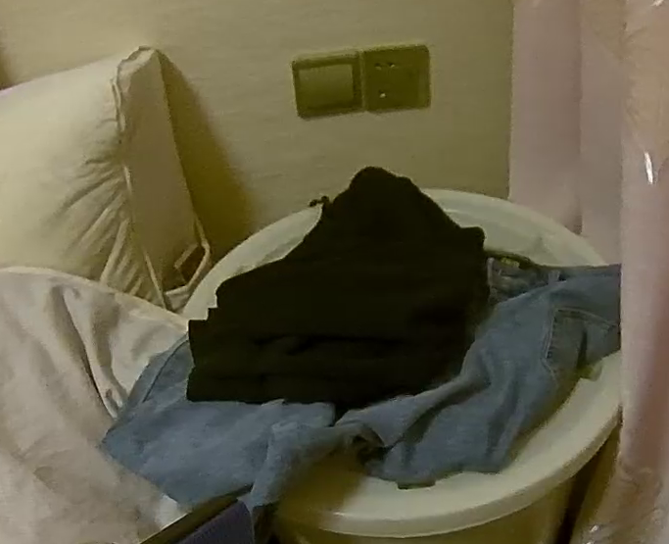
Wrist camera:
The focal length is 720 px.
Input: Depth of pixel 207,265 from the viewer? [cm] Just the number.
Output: 76.7
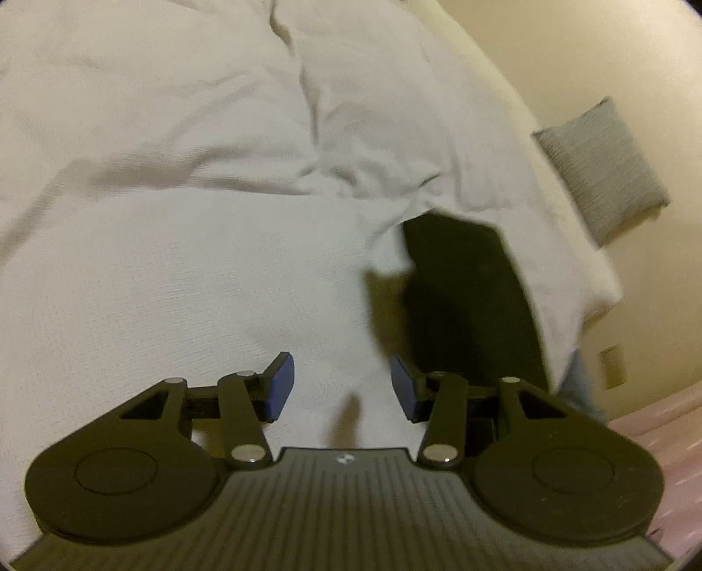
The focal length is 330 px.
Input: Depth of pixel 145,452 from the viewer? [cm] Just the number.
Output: 5.4
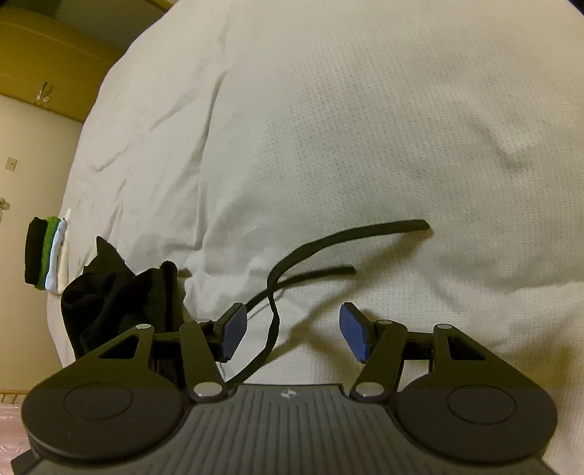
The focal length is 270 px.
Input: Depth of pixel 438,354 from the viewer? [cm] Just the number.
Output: 6.9
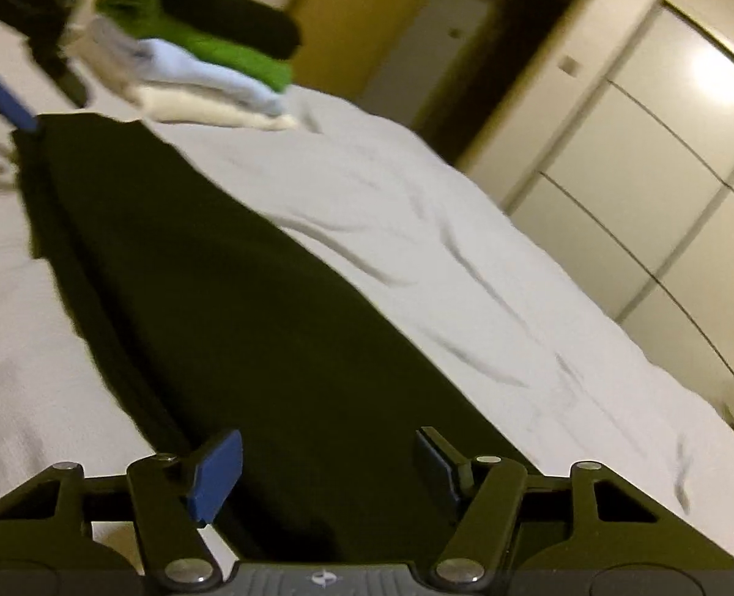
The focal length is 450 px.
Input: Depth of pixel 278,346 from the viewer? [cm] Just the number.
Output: 23.9
